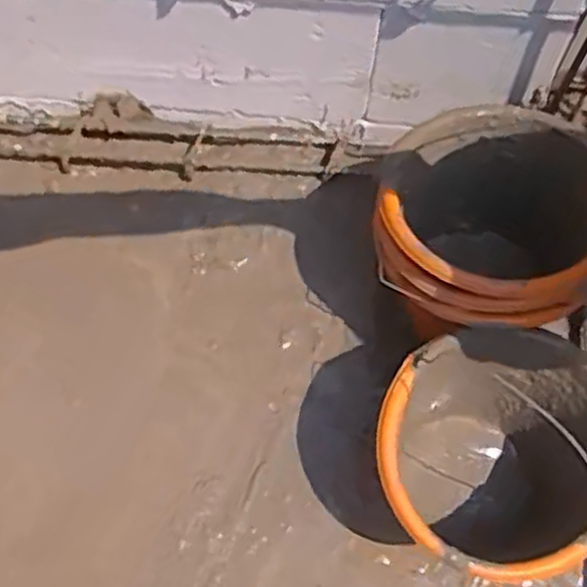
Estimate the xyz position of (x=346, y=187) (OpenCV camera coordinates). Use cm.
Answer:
(6.8, -13.4, 97.5)

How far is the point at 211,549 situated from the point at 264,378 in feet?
0.686

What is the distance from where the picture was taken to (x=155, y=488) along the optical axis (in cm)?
84.7

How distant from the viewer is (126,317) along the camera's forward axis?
37.13 inches

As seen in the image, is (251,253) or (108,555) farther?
(251,253)

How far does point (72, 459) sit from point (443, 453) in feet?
1.404

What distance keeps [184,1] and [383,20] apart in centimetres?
21.9

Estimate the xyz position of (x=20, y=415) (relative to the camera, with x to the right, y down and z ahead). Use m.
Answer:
(-0.316, 0.142, 0.879)

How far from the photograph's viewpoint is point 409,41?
88.1 centimetres

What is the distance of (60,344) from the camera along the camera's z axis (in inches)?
36.11

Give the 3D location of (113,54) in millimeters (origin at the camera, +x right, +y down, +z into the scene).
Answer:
(-213, -283, 930)

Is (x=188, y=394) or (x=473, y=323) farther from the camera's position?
(x=188, y=394)

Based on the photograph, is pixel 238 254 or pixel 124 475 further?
pixel 238 254

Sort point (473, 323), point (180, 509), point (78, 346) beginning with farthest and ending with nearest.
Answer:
point (78, 346) > point (180, 509) > point (473, 323)

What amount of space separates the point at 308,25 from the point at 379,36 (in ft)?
0.268

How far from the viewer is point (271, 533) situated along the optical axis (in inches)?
32.50

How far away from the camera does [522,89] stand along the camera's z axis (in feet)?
3.039

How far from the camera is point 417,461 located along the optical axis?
875 millimetres

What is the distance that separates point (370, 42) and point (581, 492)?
1.817ft

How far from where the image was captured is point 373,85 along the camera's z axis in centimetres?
95.3

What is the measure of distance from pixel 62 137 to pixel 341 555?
2.113 ft

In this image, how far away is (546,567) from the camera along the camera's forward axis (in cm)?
66.7

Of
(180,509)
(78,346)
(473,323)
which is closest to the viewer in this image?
(473,323)
